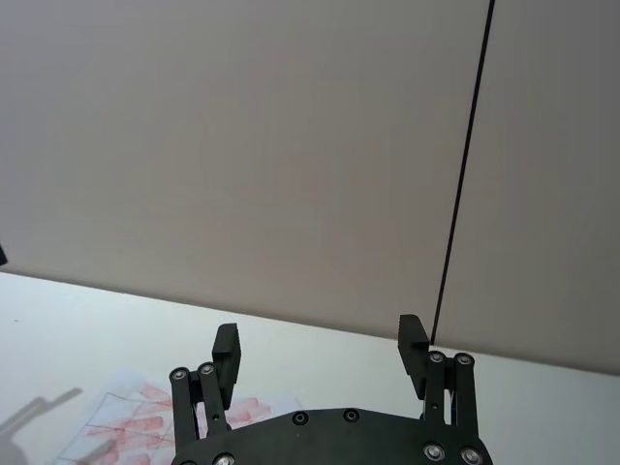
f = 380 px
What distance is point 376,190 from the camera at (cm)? 38.5 cm
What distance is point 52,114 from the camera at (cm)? 45.6 cm
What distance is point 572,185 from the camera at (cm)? 33.2 cm
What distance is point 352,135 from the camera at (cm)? 36.8 cm
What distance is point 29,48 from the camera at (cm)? 42.5 cm
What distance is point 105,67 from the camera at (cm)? 41.0 cm
